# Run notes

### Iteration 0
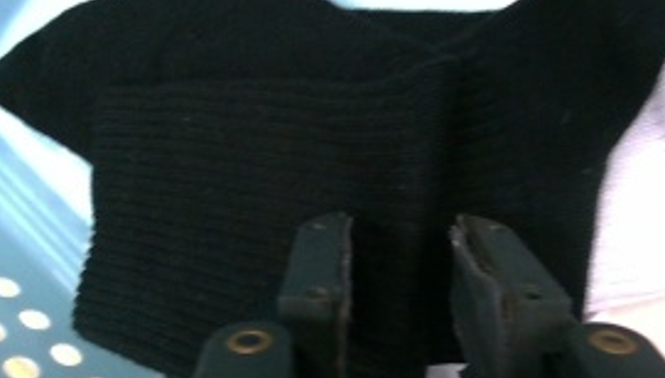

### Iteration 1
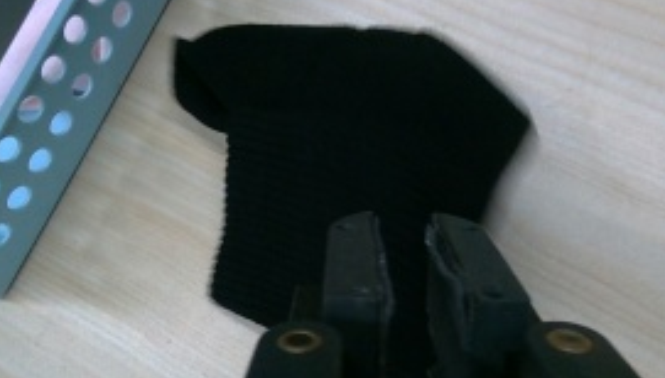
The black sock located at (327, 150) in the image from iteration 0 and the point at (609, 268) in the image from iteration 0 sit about 6.9 centimetres from each other.
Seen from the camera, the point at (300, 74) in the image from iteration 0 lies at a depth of 11.8 centimetres.
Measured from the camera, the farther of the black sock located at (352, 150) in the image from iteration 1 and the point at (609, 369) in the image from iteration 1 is the black sock located at (352, 150) in the image from iteration 1.
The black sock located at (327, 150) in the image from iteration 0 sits 11.0 centimetres from the camera.
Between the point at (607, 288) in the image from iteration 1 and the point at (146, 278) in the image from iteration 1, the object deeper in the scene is the point at (146, 278) in the image from iteration 1.
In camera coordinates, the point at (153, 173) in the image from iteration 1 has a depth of 20.9 centimetres.
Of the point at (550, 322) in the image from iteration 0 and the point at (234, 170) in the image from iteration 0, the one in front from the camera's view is the point at (550, 322) in the image from iteration 0.
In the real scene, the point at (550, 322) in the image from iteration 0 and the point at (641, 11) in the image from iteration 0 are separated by 7.2 centimetres, point to point.
